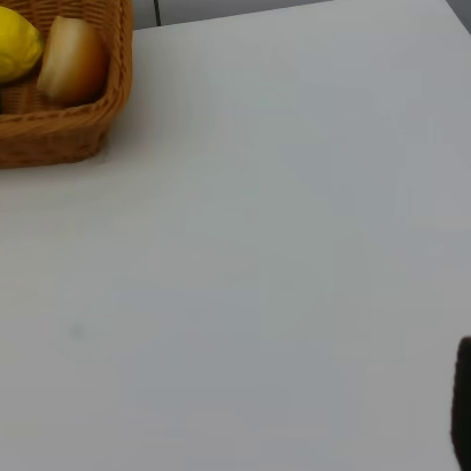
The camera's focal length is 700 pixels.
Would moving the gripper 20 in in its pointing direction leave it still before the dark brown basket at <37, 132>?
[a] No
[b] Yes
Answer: a
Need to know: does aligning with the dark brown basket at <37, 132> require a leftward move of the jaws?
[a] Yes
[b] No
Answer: a
